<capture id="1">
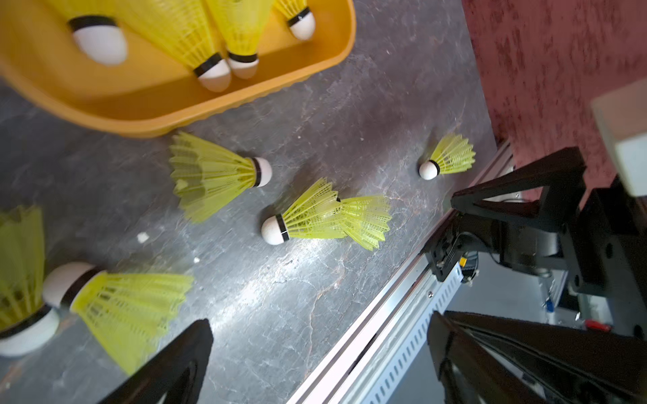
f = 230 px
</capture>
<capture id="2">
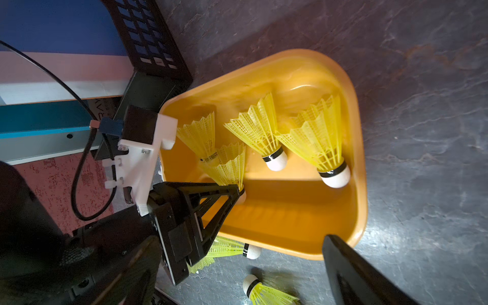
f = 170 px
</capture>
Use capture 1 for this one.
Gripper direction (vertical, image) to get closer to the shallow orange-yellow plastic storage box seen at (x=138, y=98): up.
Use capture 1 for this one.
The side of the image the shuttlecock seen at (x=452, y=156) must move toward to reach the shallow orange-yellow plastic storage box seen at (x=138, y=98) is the left.
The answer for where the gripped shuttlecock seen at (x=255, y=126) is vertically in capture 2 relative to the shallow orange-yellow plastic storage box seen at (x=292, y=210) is up.
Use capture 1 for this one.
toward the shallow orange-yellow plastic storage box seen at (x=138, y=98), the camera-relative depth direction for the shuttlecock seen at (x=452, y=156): closer
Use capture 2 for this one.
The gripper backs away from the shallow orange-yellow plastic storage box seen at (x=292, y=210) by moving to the left.
